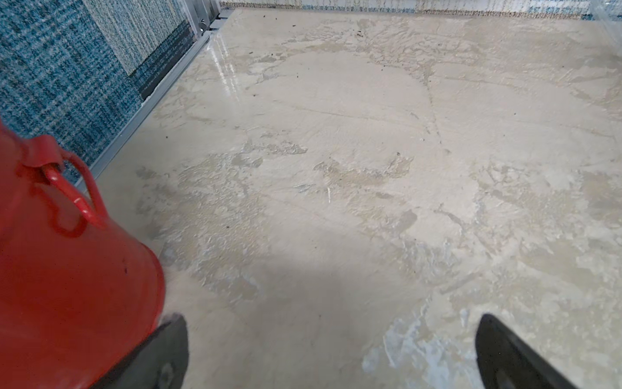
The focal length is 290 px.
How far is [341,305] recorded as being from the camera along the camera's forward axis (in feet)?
0.548

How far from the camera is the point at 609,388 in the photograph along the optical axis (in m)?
0.133

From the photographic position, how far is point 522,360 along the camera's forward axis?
0.076 metres

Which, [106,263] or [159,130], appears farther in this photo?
[159,130]

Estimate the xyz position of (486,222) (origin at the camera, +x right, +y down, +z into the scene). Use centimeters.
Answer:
(11.2, 1.6, 18.0)

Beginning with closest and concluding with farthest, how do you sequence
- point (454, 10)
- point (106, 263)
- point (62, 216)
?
point (62, 216) < point (106, 263) < point (454, 10)

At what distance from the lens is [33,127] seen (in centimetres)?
26.5

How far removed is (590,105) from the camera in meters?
0.218

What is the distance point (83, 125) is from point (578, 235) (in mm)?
409

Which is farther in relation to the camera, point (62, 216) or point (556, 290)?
point (556, 290)

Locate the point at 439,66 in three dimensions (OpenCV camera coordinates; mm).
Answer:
(126, -117, 265)

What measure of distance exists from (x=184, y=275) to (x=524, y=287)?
0.195 m

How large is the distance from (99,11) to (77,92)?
80 millimetres

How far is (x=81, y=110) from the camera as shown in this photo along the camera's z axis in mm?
295

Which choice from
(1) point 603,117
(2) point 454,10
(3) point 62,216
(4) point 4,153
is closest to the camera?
(4) point 4,153

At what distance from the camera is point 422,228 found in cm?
18.3

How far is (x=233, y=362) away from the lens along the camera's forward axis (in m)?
0.160

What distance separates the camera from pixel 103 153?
259 mm

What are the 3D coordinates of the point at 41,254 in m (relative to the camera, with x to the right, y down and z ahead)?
(-0.097, 0.019, 0.116)

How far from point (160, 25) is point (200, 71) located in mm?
104

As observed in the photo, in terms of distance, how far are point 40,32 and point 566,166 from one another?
1.408ft

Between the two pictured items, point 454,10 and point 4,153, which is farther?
point 454,10

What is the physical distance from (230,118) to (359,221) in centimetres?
14.4
